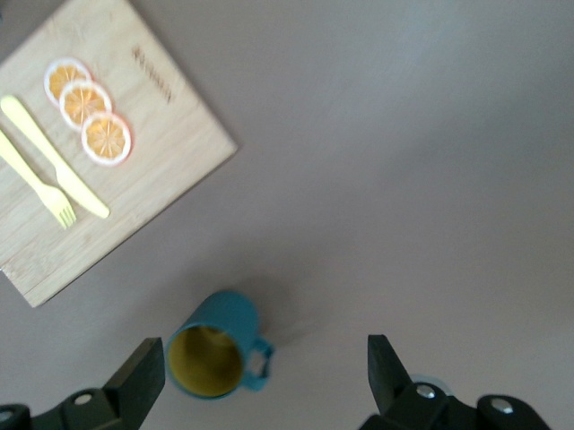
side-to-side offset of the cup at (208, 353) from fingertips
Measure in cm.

Left 8.2 cm.

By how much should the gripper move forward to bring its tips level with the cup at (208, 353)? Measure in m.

Roughly 0.231 m.

